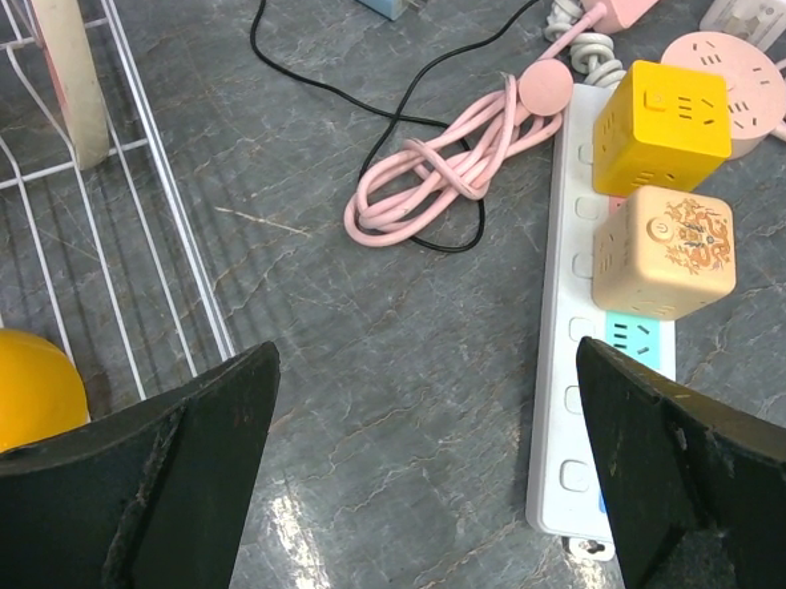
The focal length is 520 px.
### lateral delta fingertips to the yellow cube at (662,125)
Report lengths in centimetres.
13.2 to the right

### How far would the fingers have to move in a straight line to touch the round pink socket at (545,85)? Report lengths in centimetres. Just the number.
26.5

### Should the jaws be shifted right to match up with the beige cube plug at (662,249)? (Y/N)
Y.

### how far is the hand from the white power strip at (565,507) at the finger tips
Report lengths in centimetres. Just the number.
17.6

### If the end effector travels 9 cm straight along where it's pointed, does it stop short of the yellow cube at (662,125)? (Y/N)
Y.

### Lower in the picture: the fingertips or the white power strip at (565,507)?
The white power strip at (565,507).

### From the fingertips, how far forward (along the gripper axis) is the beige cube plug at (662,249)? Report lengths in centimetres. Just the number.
10.5

